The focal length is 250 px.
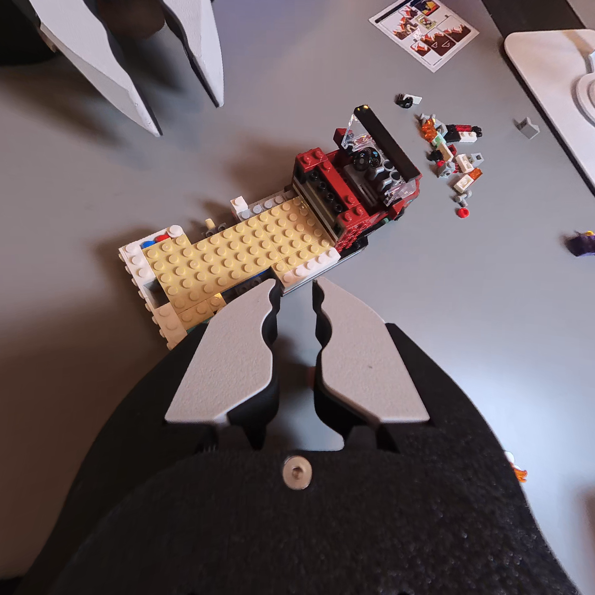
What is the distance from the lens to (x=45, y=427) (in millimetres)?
124

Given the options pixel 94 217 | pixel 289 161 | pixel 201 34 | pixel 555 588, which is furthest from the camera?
pixel 289 161

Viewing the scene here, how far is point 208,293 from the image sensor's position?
0.446ft

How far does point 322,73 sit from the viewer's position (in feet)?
0.714

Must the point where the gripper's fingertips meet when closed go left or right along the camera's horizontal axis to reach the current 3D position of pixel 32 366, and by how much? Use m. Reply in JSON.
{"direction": "left", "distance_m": 0.138}

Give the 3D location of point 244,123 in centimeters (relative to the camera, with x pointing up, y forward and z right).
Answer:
(13.4, 19.2, -4.0)

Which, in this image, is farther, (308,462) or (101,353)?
(101,353)

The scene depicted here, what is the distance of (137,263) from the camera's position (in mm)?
133

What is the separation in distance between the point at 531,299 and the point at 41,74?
1.282ft

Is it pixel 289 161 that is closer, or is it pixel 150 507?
pixel 150 507

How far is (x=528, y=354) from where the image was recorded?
176 millimetres

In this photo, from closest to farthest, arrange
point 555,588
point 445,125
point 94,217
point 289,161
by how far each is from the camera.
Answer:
point 555,588 → point 94,217 → point 289,161 → point 445,125

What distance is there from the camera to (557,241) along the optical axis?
0.208 m

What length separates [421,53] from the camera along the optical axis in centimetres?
24.4

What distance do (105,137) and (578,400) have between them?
1.221ft

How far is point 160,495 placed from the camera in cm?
4.6

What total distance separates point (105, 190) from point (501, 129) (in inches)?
13.15

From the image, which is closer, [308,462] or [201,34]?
[308,462]

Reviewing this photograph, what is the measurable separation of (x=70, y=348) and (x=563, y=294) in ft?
1.105

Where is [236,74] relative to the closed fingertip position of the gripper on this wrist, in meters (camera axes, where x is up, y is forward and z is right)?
(0.173, 0.059, -0.049)

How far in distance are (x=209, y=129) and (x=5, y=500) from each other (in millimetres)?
240

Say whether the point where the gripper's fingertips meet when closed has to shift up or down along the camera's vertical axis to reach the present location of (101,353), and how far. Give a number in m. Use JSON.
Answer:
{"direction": "down", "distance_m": 0.039}

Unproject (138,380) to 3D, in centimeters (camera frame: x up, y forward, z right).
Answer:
(-4.5, 13.6, -8.6)

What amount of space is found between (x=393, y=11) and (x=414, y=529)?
15.83 inches

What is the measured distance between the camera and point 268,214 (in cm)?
15.3

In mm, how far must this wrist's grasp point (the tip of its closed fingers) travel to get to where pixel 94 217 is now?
133

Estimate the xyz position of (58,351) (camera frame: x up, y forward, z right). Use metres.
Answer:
(-0.029, 0.134, -0.128)
